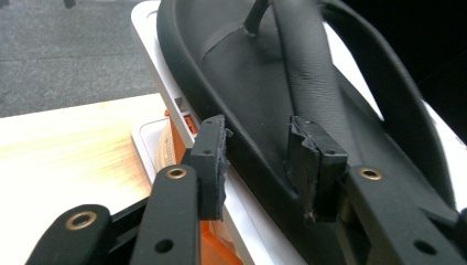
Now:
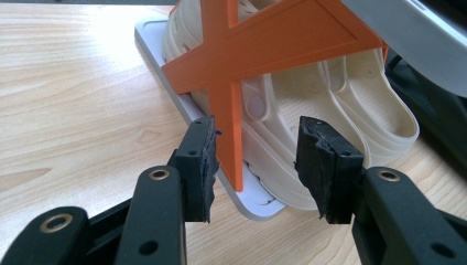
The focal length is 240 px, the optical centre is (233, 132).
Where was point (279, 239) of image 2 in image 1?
out of view
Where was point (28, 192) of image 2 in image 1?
out of view
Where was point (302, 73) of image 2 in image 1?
hidden
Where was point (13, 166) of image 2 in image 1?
out of view
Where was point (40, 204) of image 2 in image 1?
out of view
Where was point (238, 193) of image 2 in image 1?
out of view
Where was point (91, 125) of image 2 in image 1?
hidden
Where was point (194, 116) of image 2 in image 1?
hidden
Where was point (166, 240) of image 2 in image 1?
on the gripper
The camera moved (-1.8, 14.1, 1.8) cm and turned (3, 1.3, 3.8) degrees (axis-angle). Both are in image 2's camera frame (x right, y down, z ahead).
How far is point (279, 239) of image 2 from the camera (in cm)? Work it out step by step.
In image 1: out of view, so can't triangulate
Estimated depth ≈ 19.8 cm
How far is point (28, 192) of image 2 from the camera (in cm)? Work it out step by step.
In image 1: out of view, so can't triangulate
Estimated depth ≈ 15.9 cm
